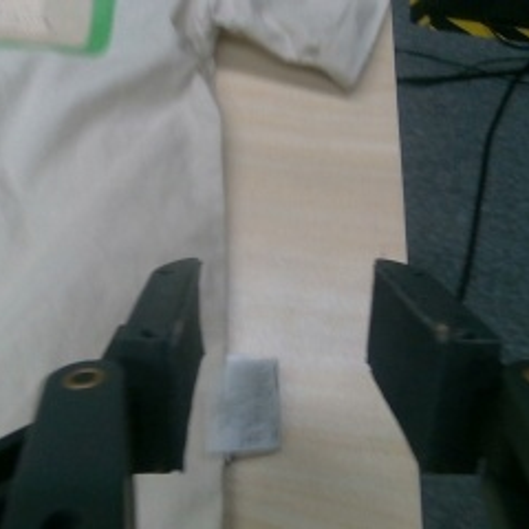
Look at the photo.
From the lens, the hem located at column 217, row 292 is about 16.1 cm away.
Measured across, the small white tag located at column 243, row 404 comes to 1.8 cm.
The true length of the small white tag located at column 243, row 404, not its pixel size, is 2.9 cm.
